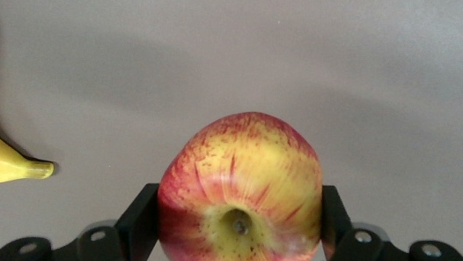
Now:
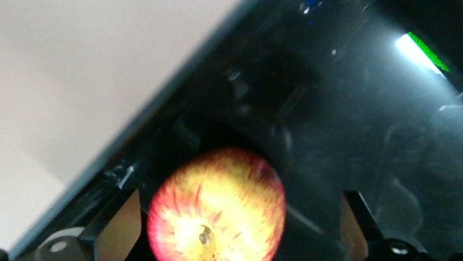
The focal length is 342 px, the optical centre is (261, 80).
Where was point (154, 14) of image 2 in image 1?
hidden
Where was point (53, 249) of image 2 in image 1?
on the gripper
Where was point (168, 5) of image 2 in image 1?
hidden
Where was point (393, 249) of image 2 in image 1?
on the gripper
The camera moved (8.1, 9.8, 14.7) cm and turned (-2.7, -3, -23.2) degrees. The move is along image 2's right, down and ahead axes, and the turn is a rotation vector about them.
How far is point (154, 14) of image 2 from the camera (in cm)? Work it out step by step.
Match in image 1: hidden, so can't triangulate
Depth by eye ≈ 21.7 cm
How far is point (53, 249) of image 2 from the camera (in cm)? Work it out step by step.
Match in image 1: it moves with the camera, so can't triangulate
Depth by eye ≈ 10.3 cm
